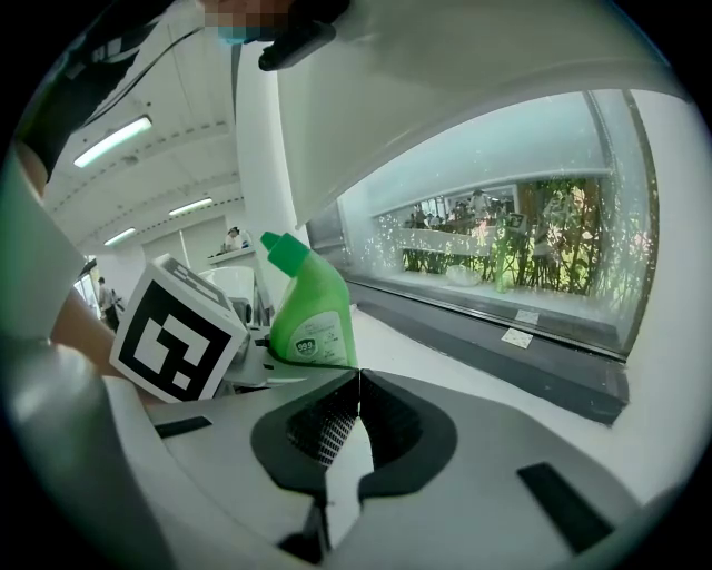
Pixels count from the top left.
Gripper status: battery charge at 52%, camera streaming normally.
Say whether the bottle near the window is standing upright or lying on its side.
Standing upright
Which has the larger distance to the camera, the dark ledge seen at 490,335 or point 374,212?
Point 374,212 is the farther one.
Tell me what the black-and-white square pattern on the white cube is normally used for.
Visual tracking or position detection
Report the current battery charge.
The battery charge is at 52%.
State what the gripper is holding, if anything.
Nothing
